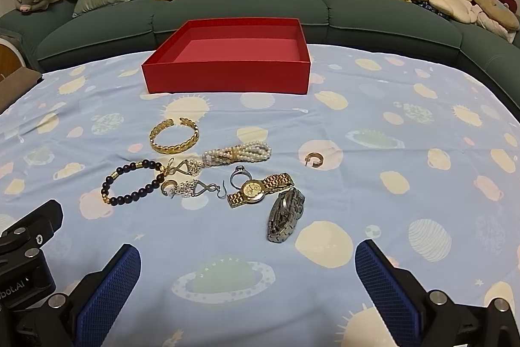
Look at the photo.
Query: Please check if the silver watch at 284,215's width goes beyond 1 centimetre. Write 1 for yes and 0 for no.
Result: 1
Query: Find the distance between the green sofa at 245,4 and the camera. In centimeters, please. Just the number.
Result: 89.4
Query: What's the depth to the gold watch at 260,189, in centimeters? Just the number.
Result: 23.5
